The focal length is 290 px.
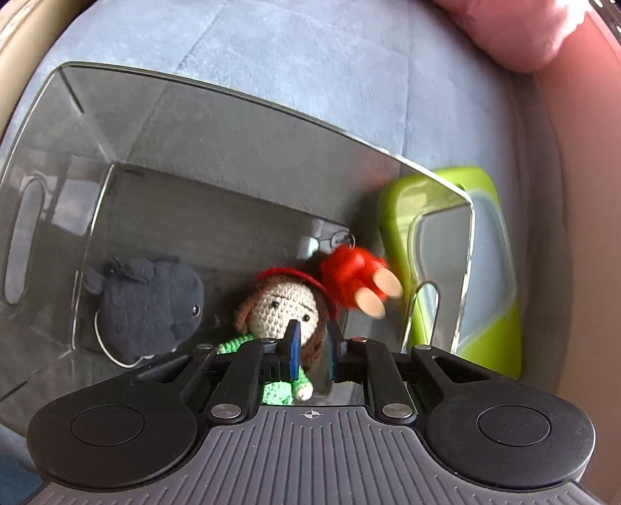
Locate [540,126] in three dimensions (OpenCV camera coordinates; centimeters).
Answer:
(48.4, -27.9, 42.6)

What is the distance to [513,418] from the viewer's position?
47 mm

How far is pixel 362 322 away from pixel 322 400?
0.10 m

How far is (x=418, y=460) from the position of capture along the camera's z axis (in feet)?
0.14

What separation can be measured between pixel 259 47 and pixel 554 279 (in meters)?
0.60

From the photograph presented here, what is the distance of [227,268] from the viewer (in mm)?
274

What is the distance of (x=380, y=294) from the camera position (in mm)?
245

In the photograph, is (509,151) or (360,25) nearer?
(360,25)

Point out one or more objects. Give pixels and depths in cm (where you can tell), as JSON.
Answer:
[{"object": "dark plush", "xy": [148, 307]}, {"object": "crocheted doll", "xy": [283, 307], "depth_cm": 23.3}, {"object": "blurred red charm", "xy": [353, 280], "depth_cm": 24.9}, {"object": "smoky bin", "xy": [233, 128]}]

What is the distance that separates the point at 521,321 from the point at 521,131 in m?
0.39

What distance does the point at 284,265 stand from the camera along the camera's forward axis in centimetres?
29.6

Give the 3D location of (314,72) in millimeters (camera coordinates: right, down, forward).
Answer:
(2, -239, 319)

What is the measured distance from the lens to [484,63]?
456 millimetres

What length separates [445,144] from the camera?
37.9cm

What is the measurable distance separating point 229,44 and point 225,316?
0.32 meters

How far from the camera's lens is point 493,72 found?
466 millimetres

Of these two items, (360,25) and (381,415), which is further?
(360,25)

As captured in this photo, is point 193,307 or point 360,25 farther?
point 360,25
